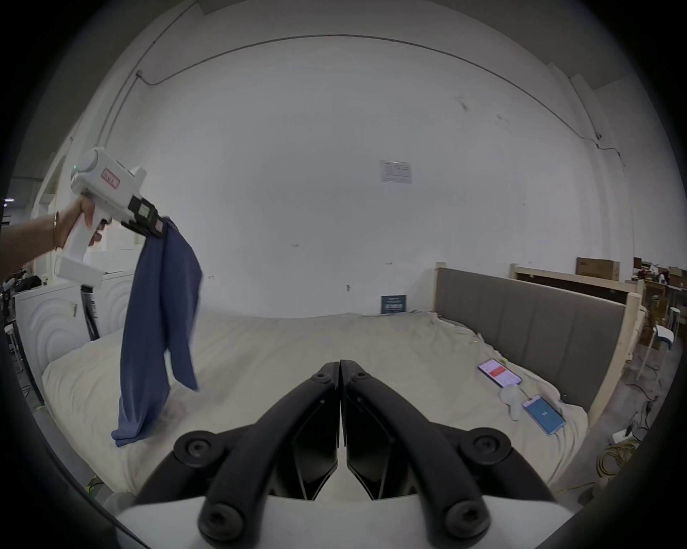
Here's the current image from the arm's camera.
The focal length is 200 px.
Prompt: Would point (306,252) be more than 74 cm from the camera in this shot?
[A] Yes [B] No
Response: [A] Yes

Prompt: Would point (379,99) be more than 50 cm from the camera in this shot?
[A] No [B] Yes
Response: [B] Yes

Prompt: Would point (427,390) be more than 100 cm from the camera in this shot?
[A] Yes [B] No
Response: [B] No

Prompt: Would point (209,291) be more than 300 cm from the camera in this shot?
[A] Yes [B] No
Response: [B] No

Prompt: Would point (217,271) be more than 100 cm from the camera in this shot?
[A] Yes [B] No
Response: [A] Yes

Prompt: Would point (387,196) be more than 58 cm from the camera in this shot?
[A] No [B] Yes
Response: [B] Yes

